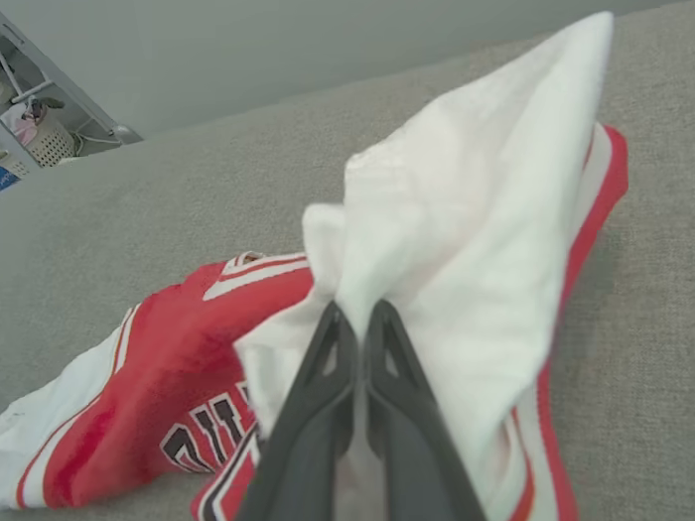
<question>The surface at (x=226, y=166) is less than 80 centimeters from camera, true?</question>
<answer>Yes</answer>
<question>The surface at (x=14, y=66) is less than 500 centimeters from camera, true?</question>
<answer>Yes</answer>
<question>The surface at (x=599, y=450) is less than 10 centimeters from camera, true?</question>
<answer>No</answer>
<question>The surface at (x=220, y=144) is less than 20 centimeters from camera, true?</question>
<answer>No</answer>
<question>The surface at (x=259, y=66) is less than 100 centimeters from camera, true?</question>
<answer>Yes</answer>
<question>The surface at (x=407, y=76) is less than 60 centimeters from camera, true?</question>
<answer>Yes</answer>
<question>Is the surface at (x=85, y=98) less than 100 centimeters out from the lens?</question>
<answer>Yes</answer>
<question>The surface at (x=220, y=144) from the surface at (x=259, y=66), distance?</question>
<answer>29 centimeters</answer>
